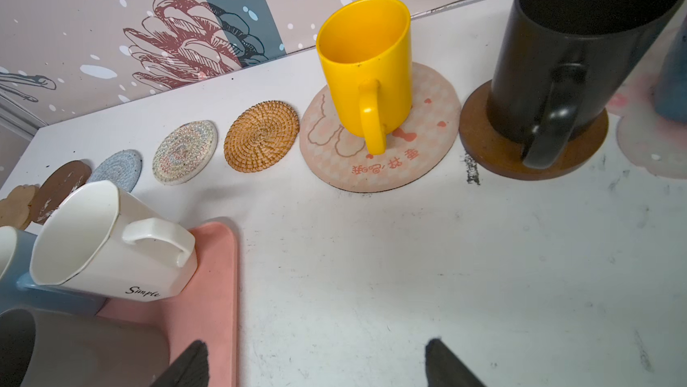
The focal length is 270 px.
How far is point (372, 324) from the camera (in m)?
0.223
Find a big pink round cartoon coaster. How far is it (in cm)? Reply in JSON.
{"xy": [334, 153], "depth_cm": 30.9}
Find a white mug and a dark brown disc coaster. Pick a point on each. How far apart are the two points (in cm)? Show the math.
White mug: at (110, 249), depth ≈ 20.2 cm
Dark brown disc coaster: at (494, 151), depth ≈ 24.4 cm
Difference across the image ≈ 32.0 cm
Depth difference = 24.4 - 20.2 = 4.2 cm
Distance = √(difference across the image² + depth difference²) = √(32.0² + 4.2²) = 32.3 cm
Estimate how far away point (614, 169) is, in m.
0.217
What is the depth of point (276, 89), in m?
0.397
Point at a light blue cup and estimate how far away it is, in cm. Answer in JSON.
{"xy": [6, 251], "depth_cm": 26.1}
